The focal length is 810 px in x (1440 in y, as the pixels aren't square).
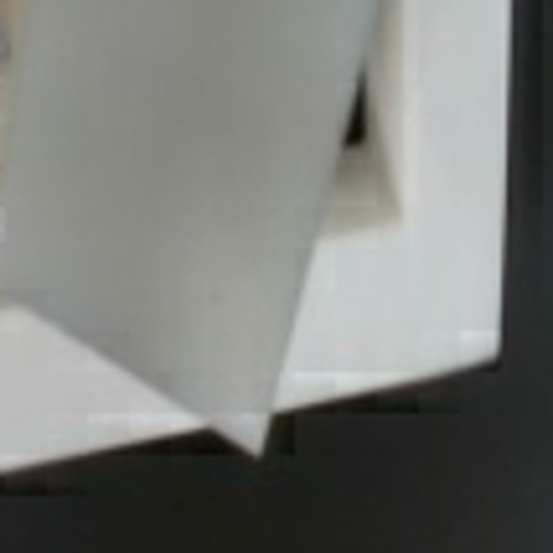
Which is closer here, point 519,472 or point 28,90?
point 28,90

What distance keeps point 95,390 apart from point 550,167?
11.3 cm

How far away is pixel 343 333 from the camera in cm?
17.1

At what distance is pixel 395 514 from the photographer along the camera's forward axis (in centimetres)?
21.8

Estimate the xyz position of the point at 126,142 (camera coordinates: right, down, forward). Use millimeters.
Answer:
(-17, -8, 89)

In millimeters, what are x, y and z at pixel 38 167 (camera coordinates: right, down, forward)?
(-26, -7, 88)

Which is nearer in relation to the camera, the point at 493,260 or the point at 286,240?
the point at 286,240

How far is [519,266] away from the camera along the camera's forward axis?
209 mm

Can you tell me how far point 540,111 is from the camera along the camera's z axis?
7.90 inches

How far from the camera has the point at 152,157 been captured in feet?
0.30

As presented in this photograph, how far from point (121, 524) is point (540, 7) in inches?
4.80

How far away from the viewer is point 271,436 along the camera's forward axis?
0.21m

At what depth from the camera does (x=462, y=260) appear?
172 millimetres

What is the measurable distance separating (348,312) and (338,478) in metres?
0.05

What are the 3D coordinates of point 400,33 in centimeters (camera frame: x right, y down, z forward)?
(2.4, -2.6, 16.1)

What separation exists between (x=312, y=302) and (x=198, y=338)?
2.95 inches

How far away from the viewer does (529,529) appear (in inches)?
8.92

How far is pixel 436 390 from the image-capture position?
212 millimetres

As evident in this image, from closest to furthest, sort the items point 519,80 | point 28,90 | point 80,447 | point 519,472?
point 28,90
point 80,447
point 519,80
point 519,472

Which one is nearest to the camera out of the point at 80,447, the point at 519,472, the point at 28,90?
the point at 28,90

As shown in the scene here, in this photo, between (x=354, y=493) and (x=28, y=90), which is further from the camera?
(x=354, y=493)

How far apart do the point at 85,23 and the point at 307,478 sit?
136 millimetres
